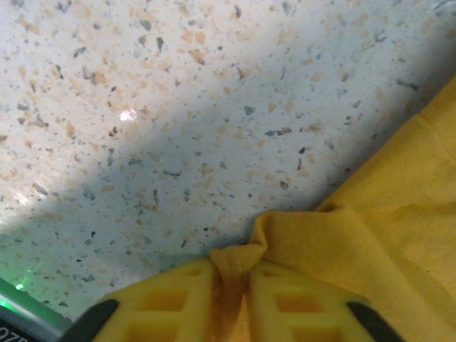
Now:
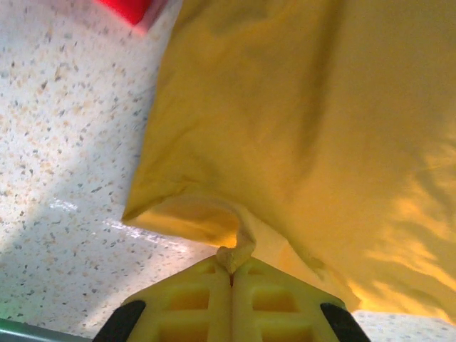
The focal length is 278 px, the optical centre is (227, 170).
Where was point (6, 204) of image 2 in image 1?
[88, 103]
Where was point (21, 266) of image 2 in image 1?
[85, 232]
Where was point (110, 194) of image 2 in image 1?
[302, 151]
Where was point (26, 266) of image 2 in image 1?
[92, 233]
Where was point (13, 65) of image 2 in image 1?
out of view
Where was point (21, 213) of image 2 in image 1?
[112, 131]
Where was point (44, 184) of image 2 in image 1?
[177, 82]
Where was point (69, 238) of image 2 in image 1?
[185, 212]
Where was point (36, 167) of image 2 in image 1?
[174, 36]
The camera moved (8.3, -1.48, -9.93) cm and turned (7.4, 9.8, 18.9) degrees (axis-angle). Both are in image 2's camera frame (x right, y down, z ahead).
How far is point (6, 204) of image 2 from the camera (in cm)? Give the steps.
Match in image 1: (88, 103)
Lens distortion: small
With the camera's turn undone = (88, 103) rotated by (-7.4, -9.8, -18.9) degrees = (15, 195)
Parallax in x = 15 - 6 = 9 px, too small to triangulate
Estimated depth ≈ 16.8 cm
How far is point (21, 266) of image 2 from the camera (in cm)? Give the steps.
Match in image 1: (85, 232)
Lens distortion: small
With the camera's turn undone = (85, 232) rotated by (-7.4, -9.8, -18.9) degrees = (50, 339)
Parallax in y = 339 - 266 = 73 px
Pixels from centre = 339 - 170 = 169 px
Depth = (focal length * move down - pixels from centre * move ahead) / parallax = (278 * (-1.48) - 169 * (-9.93)) / 73 = (-411.44 - (-1678.17)) / 73 = 1266.73 / 73 = 17.4 cm
